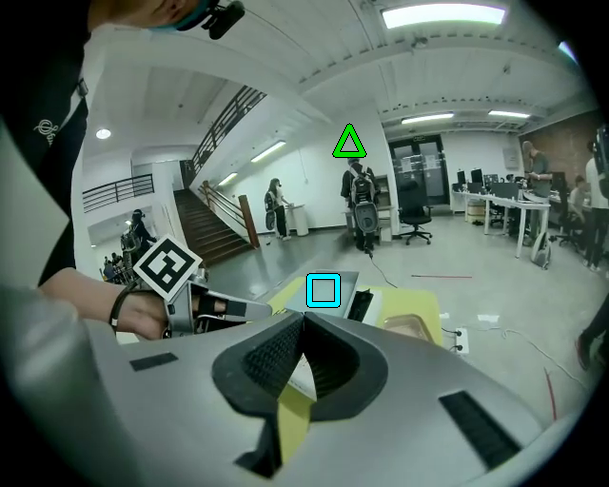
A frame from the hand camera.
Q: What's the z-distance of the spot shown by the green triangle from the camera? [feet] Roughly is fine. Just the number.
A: 9
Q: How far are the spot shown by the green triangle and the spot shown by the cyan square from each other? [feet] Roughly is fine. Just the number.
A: 11
